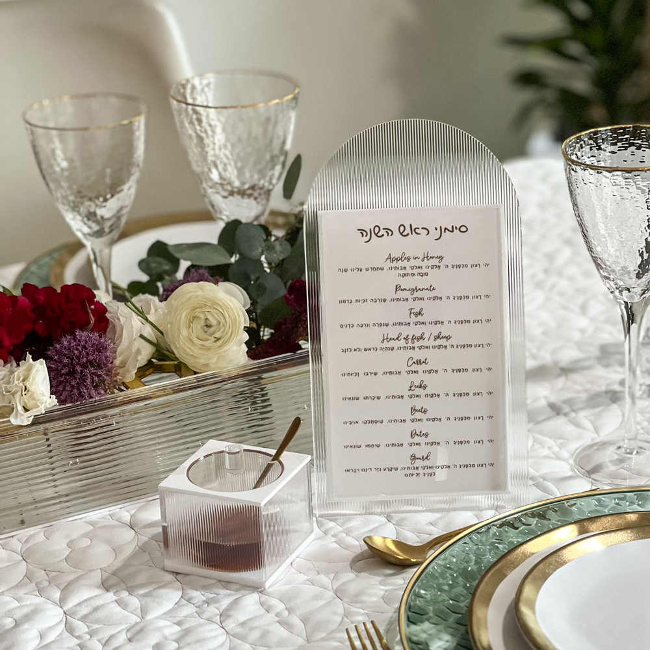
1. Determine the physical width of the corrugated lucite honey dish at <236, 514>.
Just about 7.8 cm.
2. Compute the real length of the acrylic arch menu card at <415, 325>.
Estimated 21.4 cm.
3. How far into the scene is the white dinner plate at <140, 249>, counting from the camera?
About 105.9 cm.
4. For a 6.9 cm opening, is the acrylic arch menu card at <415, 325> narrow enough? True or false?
false
